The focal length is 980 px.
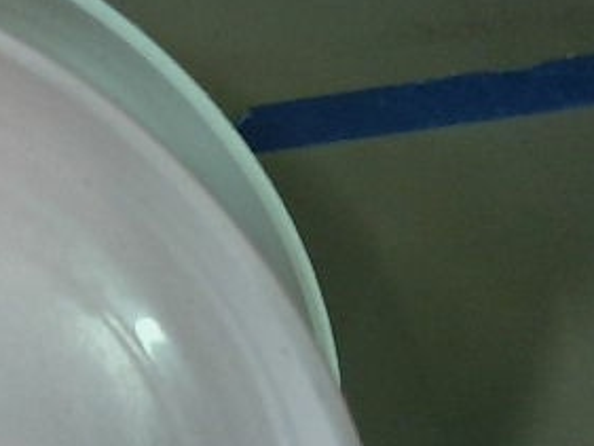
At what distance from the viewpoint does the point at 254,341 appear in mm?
189

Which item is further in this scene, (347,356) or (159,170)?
(347,356)

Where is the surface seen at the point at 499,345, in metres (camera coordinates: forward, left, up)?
(0.207, -0.043, -0.026)

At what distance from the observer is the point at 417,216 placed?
0.665ft

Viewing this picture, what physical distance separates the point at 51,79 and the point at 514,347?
0.355 feet

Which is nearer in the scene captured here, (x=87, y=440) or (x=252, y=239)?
(x=252, y=239)

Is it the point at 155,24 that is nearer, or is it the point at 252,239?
the point at 252,239

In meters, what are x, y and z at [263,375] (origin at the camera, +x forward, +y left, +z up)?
(0.191, 0.007, -0.030)

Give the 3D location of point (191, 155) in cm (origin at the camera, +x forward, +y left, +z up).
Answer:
(18.3, 2.0, 1.3)

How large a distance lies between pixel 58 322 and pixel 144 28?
2.51 inches

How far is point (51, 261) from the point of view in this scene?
0.663 feet

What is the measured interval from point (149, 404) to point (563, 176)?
97 millimetres

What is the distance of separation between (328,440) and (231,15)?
3.38 inches

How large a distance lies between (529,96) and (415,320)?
0.052m

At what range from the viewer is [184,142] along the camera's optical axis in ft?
0.599

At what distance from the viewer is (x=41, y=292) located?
0.205 m

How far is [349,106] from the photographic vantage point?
19.9 centimetres

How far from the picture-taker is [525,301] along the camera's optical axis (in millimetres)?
204

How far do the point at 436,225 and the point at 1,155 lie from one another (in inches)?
3.47

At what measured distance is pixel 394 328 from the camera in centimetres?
21.0

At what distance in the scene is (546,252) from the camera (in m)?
0.200
